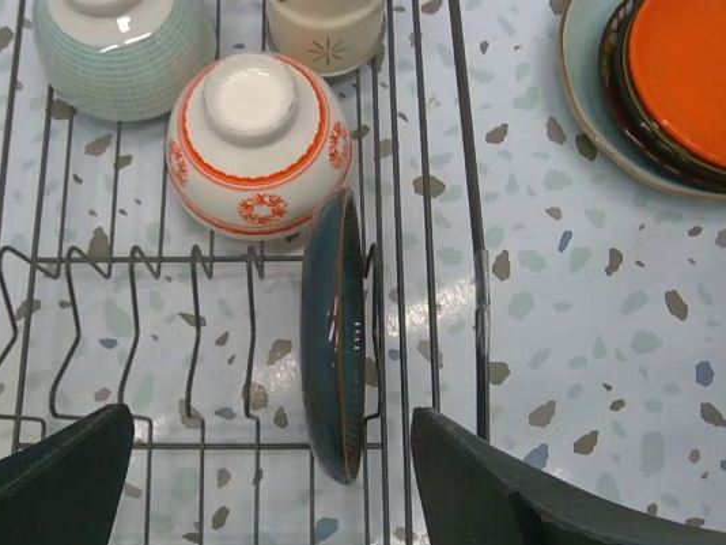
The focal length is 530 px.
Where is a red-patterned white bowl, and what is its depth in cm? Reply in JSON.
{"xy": [258, 135], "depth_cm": 26.3}
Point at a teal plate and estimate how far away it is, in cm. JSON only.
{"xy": [332, 311], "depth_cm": 19.7}
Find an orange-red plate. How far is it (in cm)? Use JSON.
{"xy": [679, 34], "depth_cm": 32.5}
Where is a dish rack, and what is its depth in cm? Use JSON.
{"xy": [110, 299], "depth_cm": 33.2}
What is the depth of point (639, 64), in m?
0.32
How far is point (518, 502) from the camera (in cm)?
8.1
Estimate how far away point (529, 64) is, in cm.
36.6
